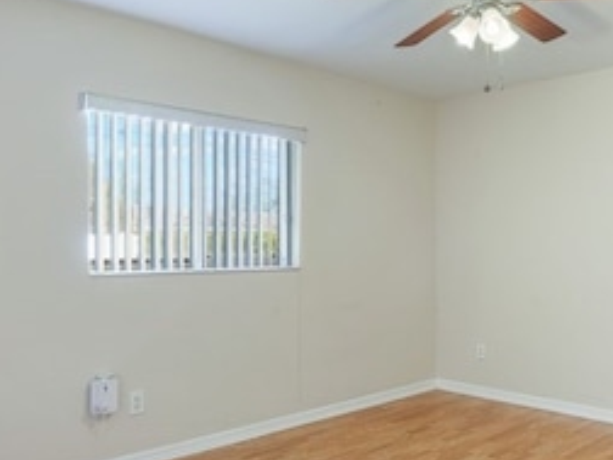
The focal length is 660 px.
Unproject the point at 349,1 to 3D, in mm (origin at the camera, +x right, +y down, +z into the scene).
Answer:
(250, -1157, 3392)

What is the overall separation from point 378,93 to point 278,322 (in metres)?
1.94

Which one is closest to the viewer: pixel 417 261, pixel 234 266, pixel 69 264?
pixel 69 264

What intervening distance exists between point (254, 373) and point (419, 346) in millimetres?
1596

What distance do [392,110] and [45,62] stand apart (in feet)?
8.26

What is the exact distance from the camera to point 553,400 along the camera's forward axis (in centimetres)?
459

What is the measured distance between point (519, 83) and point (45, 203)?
3.28m

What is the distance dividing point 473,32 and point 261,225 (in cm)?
222

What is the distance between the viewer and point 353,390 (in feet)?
16.2

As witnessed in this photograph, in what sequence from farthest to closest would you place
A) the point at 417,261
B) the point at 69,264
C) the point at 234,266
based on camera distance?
the point at 417,261
the point at 234,266
the point at 69,264

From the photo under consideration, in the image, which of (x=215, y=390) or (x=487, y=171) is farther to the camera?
(x=487, y=171)

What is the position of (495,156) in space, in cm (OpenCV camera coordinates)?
(153, -58, 505)

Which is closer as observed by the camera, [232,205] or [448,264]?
[232,205]

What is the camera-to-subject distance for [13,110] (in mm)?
3632

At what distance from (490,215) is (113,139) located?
2.77 m

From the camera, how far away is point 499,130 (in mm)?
5017

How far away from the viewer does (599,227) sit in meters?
4.31

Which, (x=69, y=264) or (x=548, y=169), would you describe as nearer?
(x=69, y=264)

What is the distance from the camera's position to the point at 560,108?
4.59 m

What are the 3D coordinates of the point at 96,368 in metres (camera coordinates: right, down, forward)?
(-1.07, 0.75, 3.85)

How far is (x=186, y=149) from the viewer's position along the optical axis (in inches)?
167

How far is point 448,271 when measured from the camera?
5412 mm

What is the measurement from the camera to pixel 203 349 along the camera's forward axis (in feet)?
13.9
